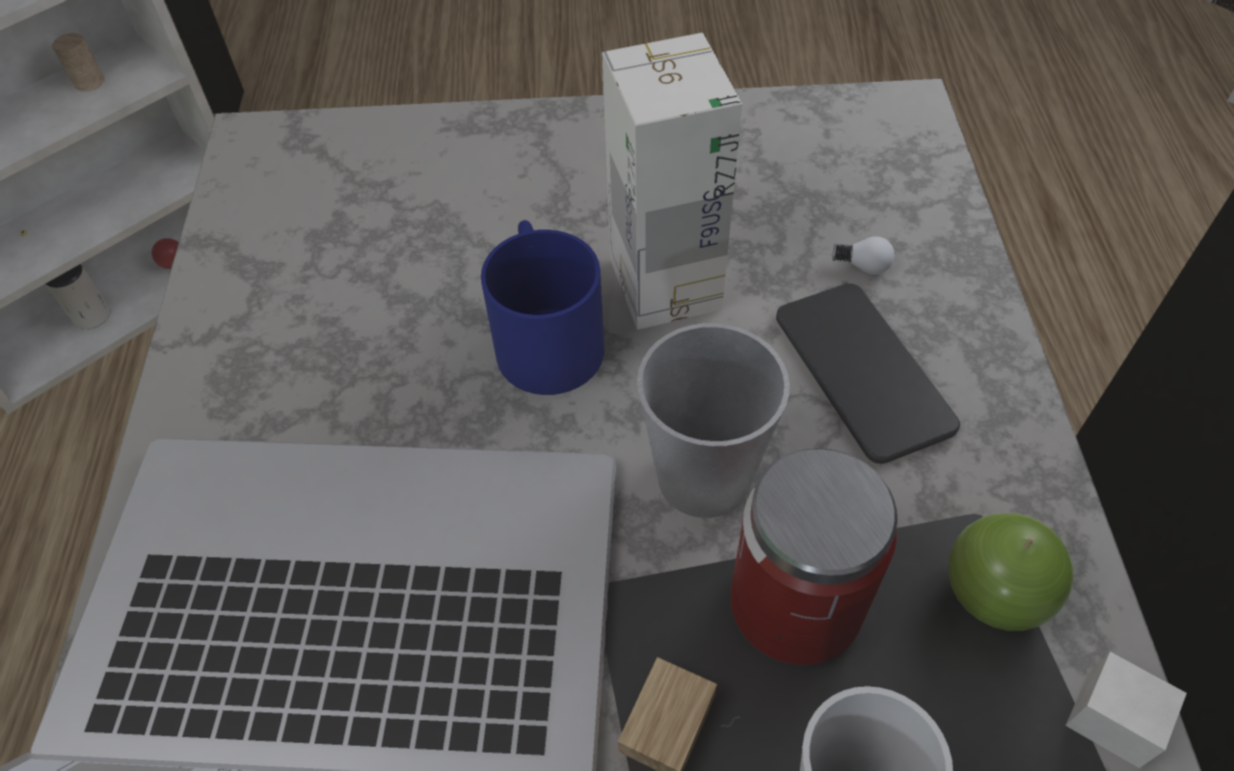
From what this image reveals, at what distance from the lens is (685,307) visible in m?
0.746

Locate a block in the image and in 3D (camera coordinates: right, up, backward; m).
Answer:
[667, 717], at (0.028, -0.186, -0.562)

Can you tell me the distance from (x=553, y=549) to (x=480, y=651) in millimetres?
78

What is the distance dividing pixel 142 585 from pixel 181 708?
0.089 meters

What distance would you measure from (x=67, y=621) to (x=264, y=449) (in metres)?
1.067

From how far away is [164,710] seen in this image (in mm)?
577

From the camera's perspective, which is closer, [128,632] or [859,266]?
[128,632]

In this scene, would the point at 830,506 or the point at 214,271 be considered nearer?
the point at 830,506

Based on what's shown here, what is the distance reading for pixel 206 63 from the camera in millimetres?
2093

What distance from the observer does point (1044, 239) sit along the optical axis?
1931 millimetres

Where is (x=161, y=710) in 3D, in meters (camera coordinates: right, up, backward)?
(-0.261, -0.187, -0.577)

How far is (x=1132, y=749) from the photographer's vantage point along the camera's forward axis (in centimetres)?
55.0

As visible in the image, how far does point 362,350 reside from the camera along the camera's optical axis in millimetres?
745

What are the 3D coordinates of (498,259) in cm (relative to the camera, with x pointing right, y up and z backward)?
(-8.1, 8.7, -69.3)

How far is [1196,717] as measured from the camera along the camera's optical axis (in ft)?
3.875

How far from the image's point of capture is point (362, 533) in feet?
2.109

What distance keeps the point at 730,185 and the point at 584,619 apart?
0.292 metres

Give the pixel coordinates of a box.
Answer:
[669,175]

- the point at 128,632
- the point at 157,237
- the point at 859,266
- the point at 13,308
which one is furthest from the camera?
the point at 157,237
